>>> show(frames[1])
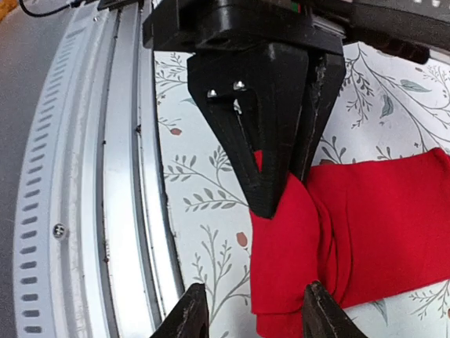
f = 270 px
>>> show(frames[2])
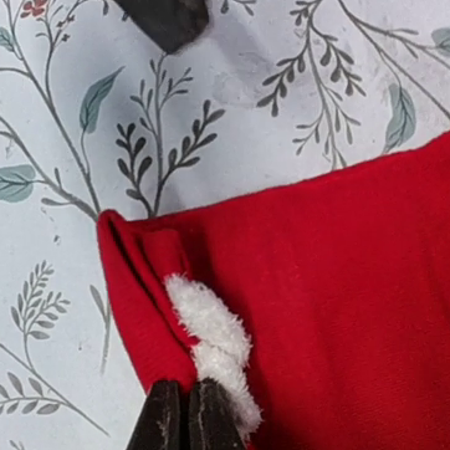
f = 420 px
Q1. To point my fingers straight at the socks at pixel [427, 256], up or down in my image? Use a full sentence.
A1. In the wrist camera image, pointing straight at the socks at pixel [427, 256] requires the gripper to move up.

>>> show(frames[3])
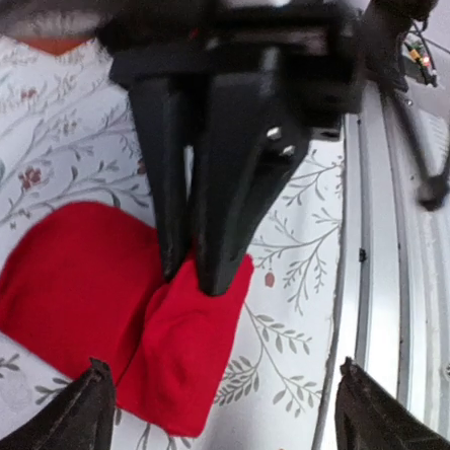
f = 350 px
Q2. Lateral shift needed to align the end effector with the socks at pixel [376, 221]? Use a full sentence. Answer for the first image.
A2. With respect to the gripper tips, the lateral displacement of the socks at pixel [376, 221] is 6.9 cm right.

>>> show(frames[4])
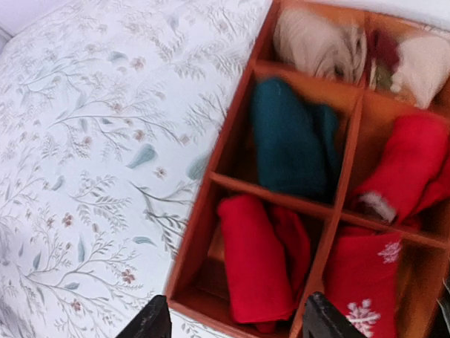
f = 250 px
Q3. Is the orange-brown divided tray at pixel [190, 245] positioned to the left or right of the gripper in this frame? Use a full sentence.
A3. The orange-brown divided tray at pixel [190, 245] is positioned to the gripper's left.

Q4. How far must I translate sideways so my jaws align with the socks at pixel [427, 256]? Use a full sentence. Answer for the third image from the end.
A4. The arm's lateral step to align the jaws with the socks at pixel [427, 256] is 6.3 cm right.

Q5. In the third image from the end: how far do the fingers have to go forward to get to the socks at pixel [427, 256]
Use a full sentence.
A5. The remaining forward travel before the fingers are even with the socks at pixel [427, 256] is 1.6 cm.

